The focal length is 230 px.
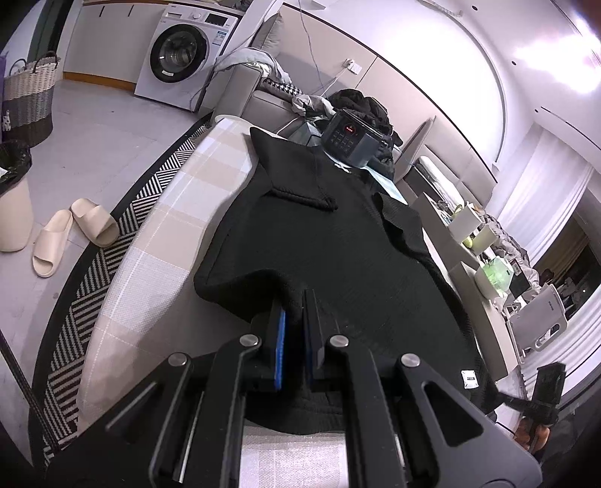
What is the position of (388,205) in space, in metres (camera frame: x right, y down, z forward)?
(0.271, -0.091, 0.632)

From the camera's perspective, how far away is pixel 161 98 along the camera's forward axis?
5.036 ft

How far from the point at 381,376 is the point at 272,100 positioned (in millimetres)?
1856

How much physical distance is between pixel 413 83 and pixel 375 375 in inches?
128.70

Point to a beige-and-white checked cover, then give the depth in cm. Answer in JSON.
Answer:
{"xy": [180, 210], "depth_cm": 27.6}

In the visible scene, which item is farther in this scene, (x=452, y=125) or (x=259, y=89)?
(x=452, y=125)

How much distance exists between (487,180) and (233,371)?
4.665m

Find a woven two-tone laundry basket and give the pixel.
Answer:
[30, 98]

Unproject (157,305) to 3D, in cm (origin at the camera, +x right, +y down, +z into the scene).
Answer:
(-13.0, 6.5, 18.5)

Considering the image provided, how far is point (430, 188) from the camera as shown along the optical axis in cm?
227.9

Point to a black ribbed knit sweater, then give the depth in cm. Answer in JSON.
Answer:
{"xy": [338, 255], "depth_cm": 36.2}

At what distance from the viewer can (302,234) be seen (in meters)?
0.357

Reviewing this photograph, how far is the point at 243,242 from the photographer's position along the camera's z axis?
0.284 metres

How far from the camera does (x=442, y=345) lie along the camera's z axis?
0.333m

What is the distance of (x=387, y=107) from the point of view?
2.417 meters

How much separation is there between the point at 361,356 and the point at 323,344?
16mm

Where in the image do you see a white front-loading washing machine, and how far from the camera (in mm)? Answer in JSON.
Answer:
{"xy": [184, 53], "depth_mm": 1298}

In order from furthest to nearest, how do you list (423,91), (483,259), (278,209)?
1. (423,91)
2. (483,259)
3. (278,209)

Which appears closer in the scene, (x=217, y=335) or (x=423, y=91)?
(x=217, y=335)

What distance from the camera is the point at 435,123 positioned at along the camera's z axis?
2448 millimetres

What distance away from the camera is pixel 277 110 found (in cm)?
154.4
